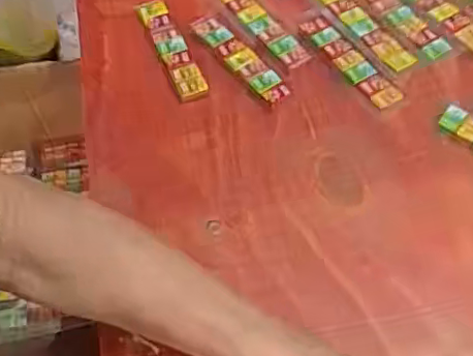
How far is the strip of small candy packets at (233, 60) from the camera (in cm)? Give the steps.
Endpoints: (197, 19), (281, 99)
True size ≈ 10.3 cm
Size in the image = √((281 - 197)² + (99 - 19)²) = 116 px
Focal length ≈ 600 px
Distance from the camera = focal length · true size / size in the image = 600 · 10.3 / 116 = 53.3 cm
